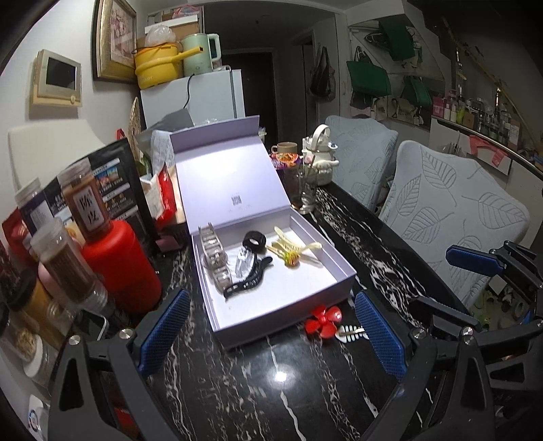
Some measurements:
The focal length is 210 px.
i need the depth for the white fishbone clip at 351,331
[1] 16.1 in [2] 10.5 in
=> 2
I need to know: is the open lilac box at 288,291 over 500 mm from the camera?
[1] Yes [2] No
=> 2
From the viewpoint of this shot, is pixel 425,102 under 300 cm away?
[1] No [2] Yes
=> 2
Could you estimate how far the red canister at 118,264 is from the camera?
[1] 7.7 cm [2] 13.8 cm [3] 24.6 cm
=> 3
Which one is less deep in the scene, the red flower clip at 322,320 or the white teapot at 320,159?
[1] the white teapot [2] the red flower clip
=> 2
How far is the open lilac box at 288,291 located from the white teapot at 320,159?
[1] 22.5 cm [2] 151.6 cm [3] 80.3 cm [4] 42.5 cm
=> 4
